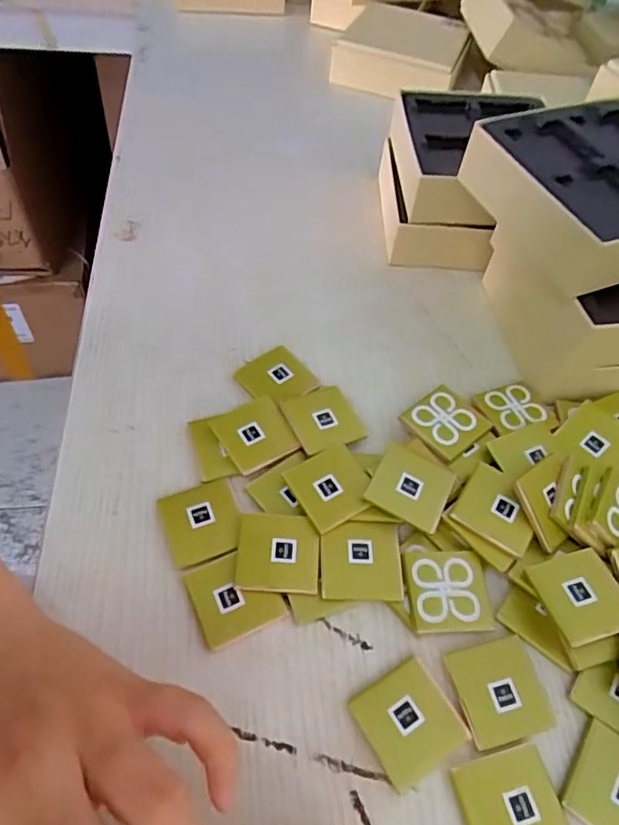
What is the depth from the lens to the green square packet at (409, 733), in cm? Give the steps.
Edges: (374, 680), (438, 768)
Real size across the view ≈ 4.3 cm
Size in pixels = √((438 − 374)² + (768 − 680)²) = 109 px
Focal length ≈ 560 px
Depth = focal length × real size / size in pixels = 560 × 4.3 / 109 = 22.1 cm
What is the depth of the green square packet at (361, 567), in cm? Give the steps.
Edges: (320, 562), (401, 562)
Real size across the view ≈ 3.6 cm
Size in pixels = 401 − 320 = 81 px
Depth = focal length × real size / size in pixels = 560 × 3.6 / 81 = 24.9 cm
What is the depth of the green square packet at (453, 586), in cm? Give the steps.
Edges: (406, 590), (487, 590)
Real size across the view ≈ 3.6 cm
Size in pixels = 487 − 406 = 81 px
Depth = focal length × real size / size in pixels = 560 × 3.6 / 81 = 24.9 cm
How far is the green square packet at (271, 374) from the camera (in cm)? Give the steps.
Edges: (233, 375), (319, 384)
Real size across the view ≈ 4.8 cm
Size in pixels = √((319 − 233)² + (384 − 375)²) = 86 px
Depth = focal length × real size / size in pixels = 560 × 4.8 / 86 = 31.3 cm
